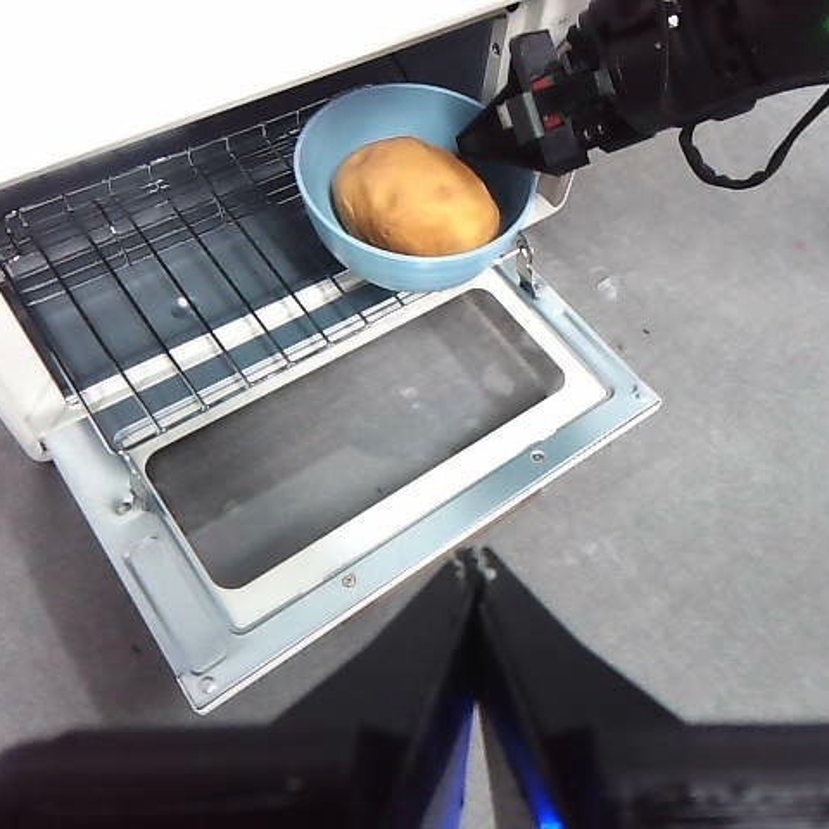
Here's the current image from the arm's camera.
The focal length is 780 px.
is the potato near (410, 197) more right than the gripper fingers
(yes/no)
No

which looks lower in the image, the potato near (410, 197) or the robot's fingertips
The robot's fingertips

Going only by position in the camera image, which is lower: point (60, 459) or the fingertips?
The fingertips

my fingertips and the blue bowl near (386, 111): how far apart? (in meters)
About 0.364 meters

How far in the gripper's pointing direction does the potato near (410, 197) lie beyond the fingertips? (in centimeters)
About 30.7 centimeters

